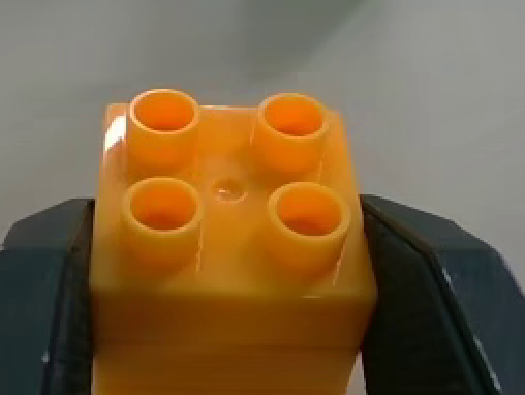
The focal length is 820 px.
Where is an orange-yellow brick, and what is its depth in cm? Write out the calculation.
Location: (228, 276)
Endpoints: (91, 272), (376, 284)
Size in the image = √((376 - 91)² + (284 - 272)²) = 285 px
True size ≈ 3.0 cm
Depth = focal length · true size / size in the image = 820 · 3.0 / 285 = 8.6 cm
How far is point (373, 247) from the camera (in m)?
0.089
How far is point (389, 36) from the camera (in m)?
0.164
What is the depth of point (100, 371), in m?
0.097
